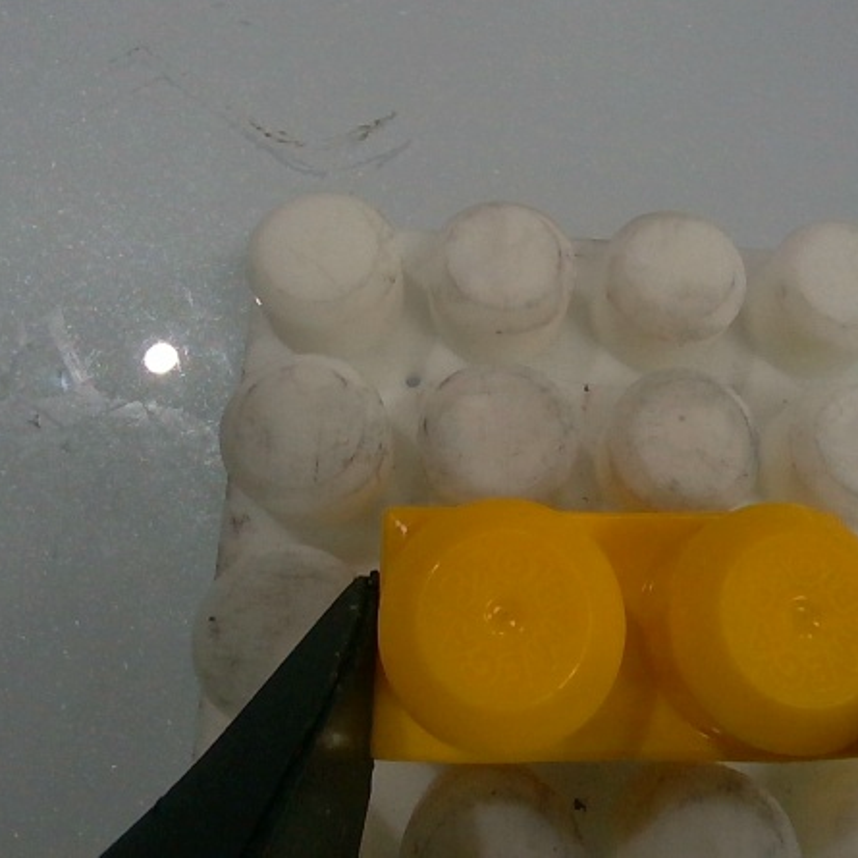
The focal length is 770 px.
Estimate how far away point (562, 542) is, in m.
0.080
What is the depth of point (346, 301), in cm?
12.9
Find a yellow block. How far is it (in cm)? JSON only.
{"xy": [546, 635], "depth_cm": 7.6}
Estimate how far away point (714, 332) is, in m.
0.130
